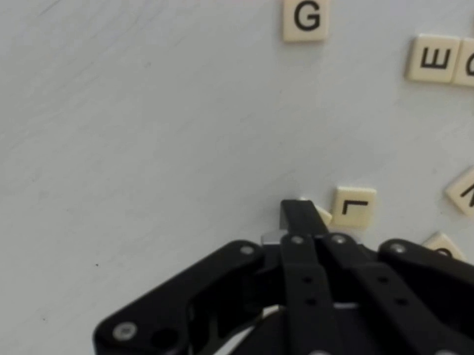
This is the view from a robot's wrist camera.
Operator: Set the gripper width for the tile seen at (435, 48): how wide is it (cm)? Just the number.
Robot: 2.0
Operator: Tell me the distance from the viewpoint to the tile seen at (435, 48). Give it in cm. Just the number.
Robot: 15.1
